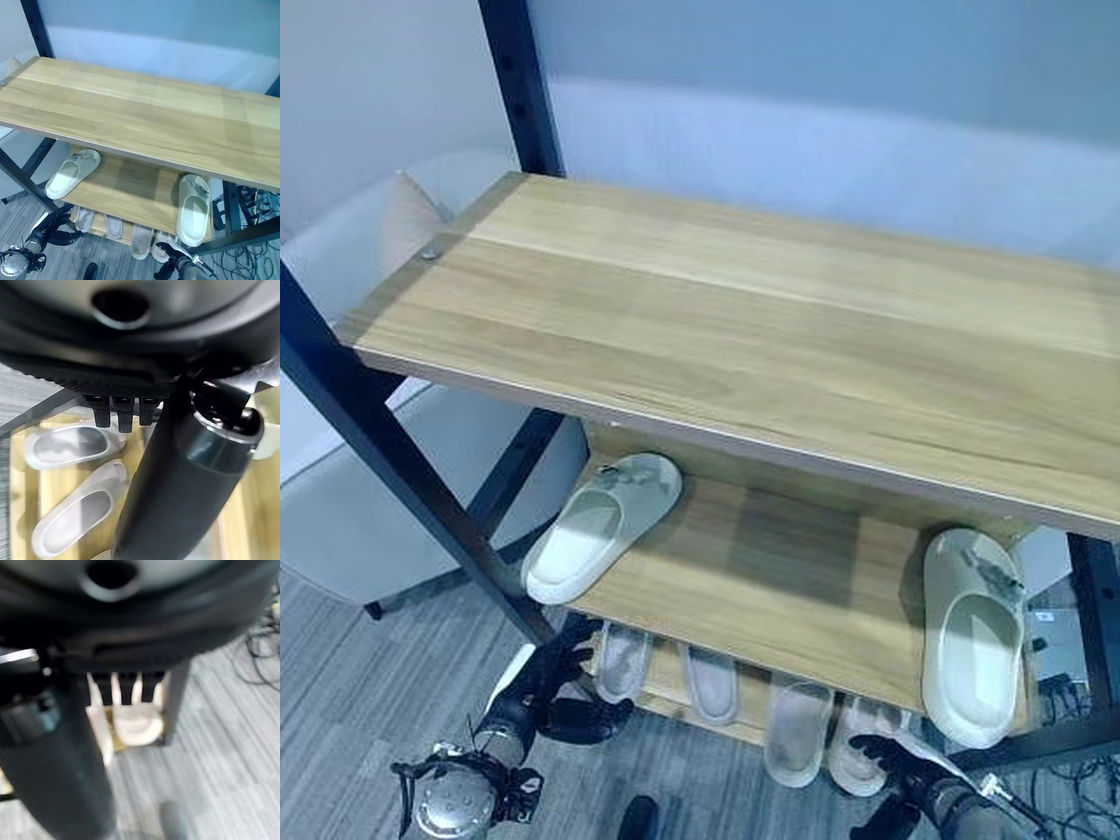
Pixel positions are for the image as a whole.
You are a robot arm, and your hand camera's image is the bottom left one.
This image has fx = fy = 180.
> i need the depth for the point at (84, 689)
9.2 centimeters
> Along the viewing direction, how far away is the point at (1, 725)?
5.1 centimeters
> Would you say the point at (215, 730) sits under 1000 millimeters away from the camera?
yes
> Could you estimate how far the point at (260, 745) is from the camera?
55.9 centimeters
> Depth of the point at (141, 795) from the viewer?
55.2 centimeters
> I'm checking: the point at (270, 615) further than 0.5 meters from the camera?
yes
